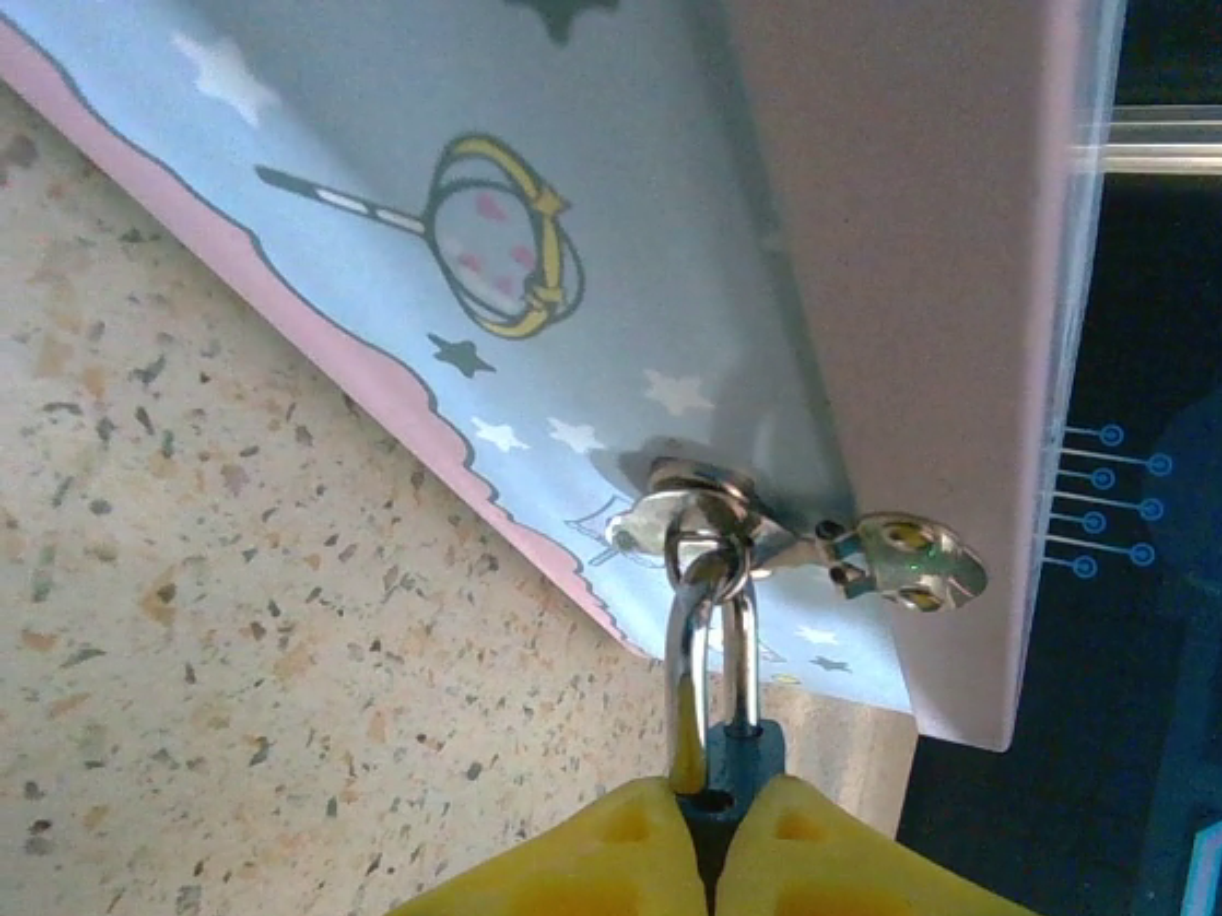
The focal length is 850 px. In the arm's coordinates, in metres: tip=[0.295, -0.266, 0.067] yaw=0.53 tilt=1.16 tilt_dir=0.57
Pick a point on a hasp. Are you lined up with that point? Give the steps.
Hasp: at (705, 523)
Going straight down, the gripper lands at: (334, 708)
Error right in the image ~ 0.008 m
Error up in the image ~ 0.034 m
Image right, in the arm's axes = (cos(yaw), sin(yaw)) = (cos(0.53), sin(0.53)) = (0.863, 0.506)
Image up, in the arm's axes = (-sin(yaw), cos(yaw)) = (-0.506, 0.863)
Move = error right * image right + error up * image up = 0.008 * (0.863, 0.506) + 0.034 * (-0.506, 0.863) = (-0.010, 0.033) m
Goal = tip + move = (0.295, -0.266) + (-0.010, 0.033) = (0.285, -0.233) m
Length of the move = sqrt((-0.010)**2 + 0.033**2) = 0.034 m
Lined up (within 0.02 m)? 0.034 >= 0.02, so no
